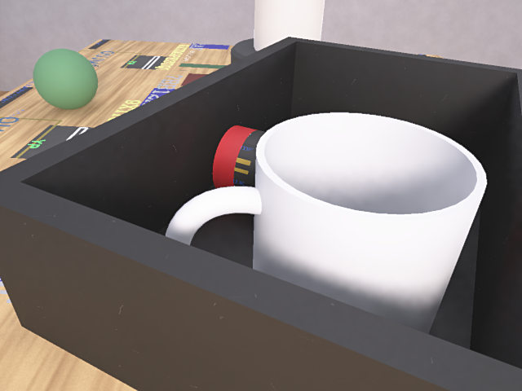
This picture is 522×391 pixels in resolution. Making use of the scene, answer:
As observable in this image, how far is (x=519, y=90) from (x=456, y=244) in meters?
0.183

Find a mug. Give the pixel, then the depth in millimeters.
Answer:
(347,241), 126 millimeters

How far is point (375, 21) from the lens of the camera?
7.750ft

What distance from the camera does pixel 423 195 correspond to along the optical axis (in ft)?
0.605

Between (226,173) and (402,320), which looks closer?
(402,320)

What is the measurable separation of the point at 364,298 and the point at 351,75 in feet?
0.852

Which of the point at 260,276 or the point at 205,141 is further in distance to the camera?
the point at 205,141

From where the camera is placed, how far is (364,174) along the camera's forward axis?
0.201m

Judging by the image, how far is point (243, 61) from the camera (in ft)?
0.986

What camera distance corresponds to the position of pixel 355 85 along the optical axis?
35.6 cm

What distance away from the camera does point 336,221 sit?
0.407 feet

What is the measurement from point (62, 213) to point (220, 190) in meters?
0.054

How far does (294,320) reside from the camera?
0.103m

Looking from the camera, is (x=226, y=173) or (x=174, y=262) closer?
(x=174, y=262)

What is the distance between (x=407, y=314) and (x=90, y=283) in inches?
4.35

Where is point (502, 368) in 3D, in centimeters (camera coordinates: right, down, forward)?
(5.5, 4.0, 9.4)

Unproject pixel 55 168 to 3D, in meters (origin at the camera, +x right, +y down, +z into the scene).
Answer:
(-0.083, -0.011, 0.166)

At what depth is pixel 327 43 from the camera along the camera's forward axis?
0.357 m
